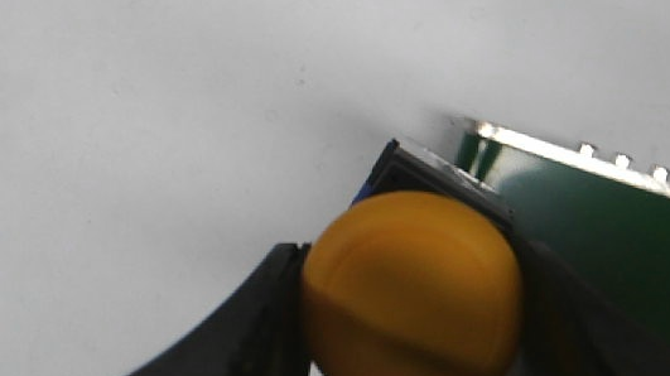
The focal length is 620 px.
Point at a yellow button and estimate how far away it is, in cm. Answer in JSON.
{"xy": [414, 284], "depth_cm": 10.7}
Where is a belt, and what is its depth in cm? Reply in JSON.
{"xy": [656, 271], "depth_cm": 22.1}
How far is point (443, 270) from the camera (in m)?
0.11
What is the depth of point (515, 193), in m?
0.22
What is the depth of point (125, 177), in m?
0.28
